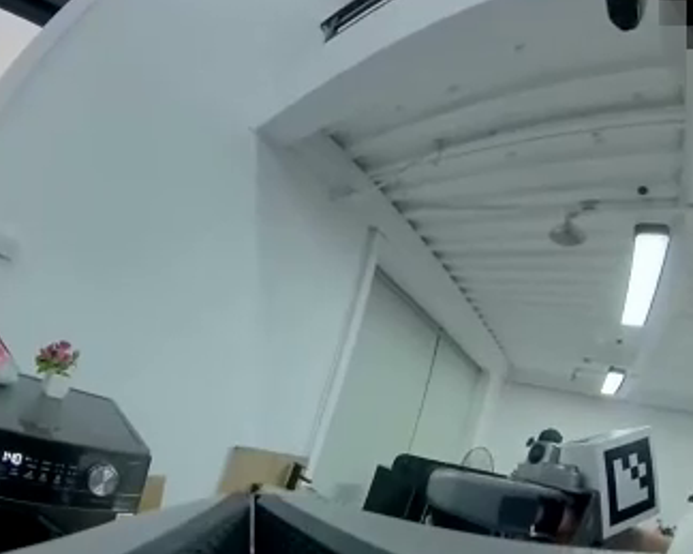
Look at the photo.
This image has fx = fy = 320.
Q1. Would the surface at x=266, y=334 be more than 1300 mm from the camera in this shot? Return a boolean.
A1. True

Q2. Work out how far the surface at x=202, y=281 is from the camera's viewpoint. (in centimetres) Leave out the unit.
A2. 143.9

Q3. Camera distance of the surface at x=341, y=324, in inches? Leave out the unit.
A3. 89.7

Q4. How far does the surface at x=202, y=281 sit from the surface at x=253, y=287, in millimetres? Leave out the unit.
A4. 312

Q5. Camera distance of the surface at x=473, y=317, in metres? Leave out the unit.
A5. 4.187

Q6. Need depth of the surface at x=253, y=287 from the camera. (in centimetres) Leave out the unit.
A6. 168.4

